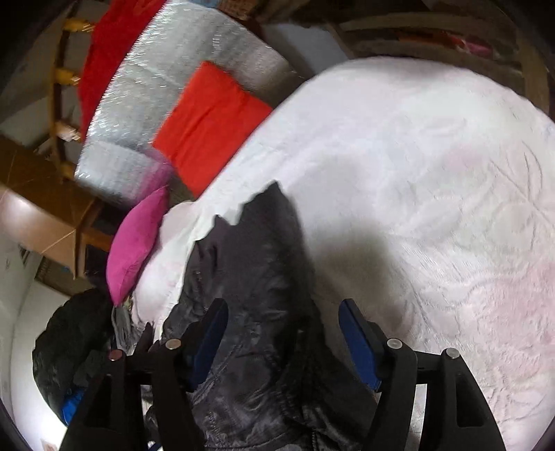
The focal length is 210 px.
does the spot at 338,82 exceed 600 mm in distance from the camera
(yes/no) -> no
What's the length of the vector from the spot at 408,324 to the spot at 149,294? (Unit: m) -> approximately 0.752 m
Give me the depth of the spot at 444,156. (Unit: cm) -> approximately 15.7 cm
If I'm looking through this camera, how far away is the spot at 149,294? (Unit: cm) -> approximately 62.9 cm
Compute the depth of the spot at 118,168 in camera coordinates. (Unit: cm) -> approximately 72.8 cm
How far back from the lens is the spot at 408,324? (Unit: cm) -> approximately 13.7 cm
